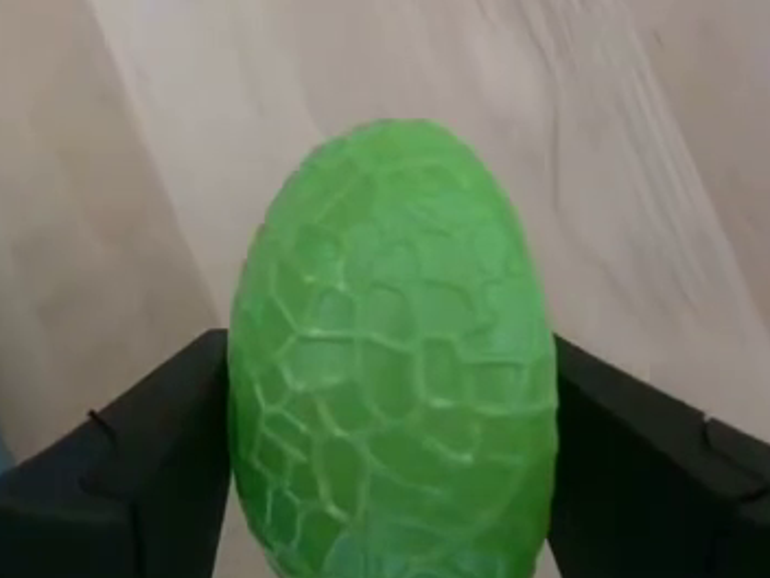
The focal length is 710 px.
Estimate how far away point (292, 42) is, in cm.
20.0
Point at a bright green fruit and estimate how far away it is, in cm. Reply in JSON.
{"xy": [394, 377], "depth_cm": 7.3}
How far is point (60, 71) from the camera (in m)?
0.202
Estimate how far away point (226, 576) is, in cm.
19.8
